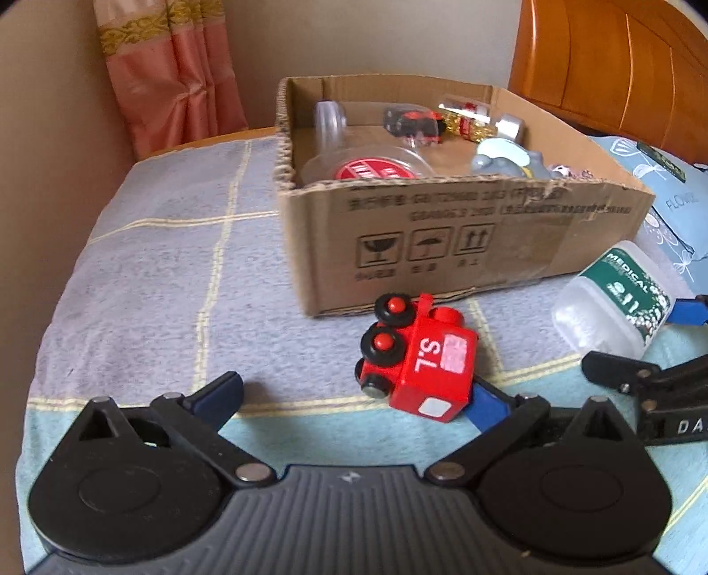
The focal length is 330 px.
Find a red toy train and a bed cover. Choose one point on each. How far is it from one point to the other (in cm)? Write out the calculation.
Red toy train: pixel (419, 350), depth: about 13.2 cm
Bed cover: pixel (178, 294), depth: about 18.4 cm
Gap in the image plane: about 13.7 cm
Depth gap = 18.4 - 13.2 = 5.2 cm
Straight-line distance = sqrt(gap in the image plane^2 + depth gap^2) = sqrt(13.7^2 + 5.2^2) = 14.7 cm
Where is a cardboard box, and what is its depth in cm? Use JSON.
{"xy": [455, 234], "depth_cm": 14.6}
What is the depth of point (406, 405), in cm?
13.4
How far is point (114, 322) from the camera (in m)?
0.166
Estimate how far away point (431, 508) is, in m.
0.047
